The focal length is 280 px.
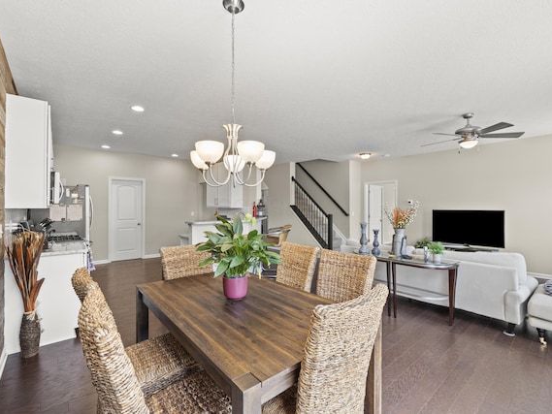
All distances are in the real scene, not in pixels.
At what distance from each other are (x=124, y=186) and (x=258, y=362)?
21.3 ft

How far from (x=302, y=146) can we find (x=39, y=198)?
4145mm

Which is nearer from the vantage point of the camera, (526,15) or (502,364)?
(526,15)

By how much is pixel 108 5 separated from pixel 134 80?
104cm

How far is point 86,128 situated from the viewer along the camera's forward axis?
4.33m

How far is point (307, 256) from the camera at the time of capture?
2.32 m

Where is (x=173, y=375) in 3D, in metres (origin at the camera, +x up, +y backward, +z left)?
(-0.88, -1.46, 0.54)

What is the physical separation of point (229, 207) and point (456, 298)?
441cm

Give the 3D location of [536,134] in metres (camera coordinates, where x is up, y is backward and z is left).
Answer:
(1.25, -4.81, -4.49)

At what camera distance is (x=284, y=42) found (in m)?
2.10

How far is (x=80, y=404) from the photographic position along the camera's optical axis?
1900 millimetres

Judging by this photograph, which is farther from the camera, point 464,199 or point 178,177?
point 178,177

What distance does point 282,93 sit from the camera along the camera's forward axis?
9.92 feet

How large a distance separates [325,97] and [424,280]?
2527 millimetres

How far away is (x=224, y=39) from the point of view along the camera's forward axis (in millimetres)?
2057

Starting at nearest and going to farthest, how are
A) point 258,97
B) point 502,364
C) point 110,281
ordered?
point 502,364, point 258,97, point 110,281

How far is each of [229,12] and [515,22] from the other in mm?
1906

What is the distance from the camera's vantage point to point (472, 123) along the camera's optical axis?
13.2 ft

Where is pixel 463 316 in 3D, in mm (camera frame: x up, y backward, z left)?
(-1315, -3356, -2247)

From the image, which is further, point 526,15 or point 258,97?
point 258,97

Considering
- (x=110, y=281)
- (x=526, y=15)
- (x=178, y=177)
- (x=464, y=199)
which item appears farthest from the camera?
(x=178, y=177)

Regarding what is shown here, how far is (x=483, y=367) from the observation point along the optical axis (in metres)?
2.30

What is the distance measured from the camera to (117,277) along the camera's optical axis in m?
5.01
